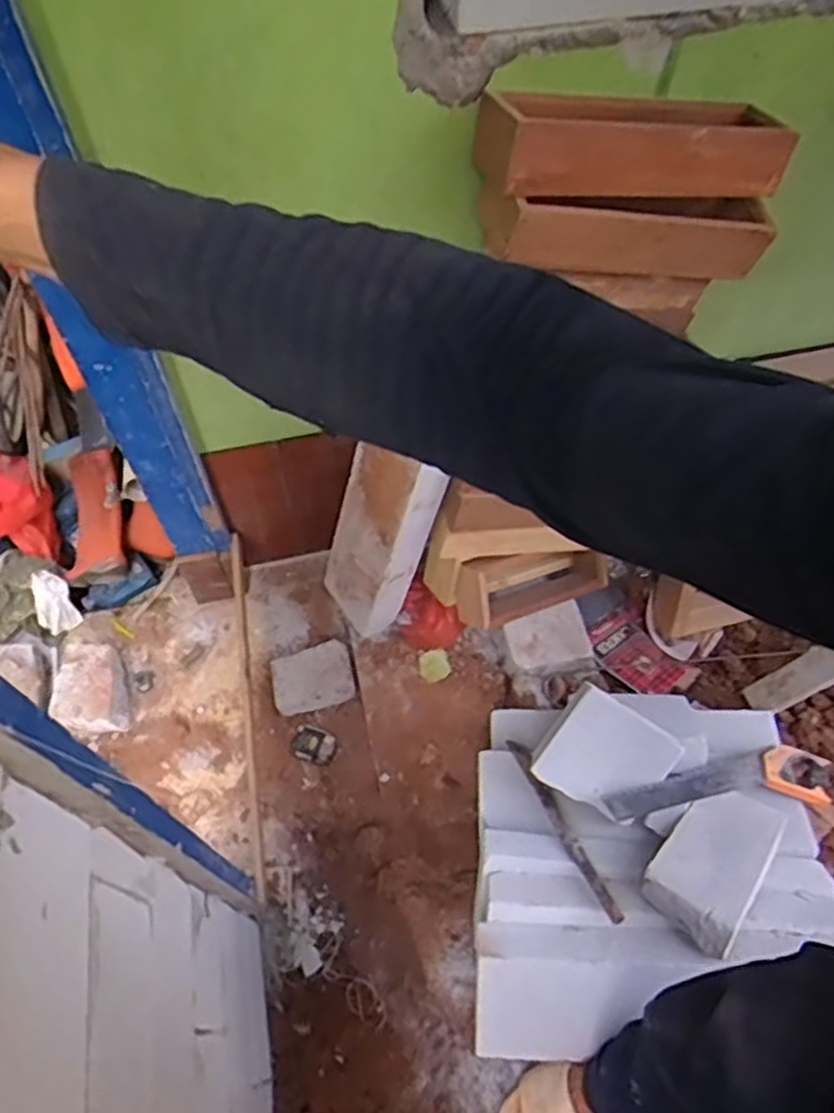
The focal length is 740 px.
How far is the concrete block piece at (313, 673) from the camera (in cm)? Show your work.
Edge pixels: (271, 689), (352, 667)
Physical size ≈ 20.9 cm
Size in the image = sqrt((352 - 271)^2 + (689 - 667)^2) = 84 px
Distance from the camera = focal length * physical size / size in the image = 740 * 20.9 / 84 = 184.1 cm
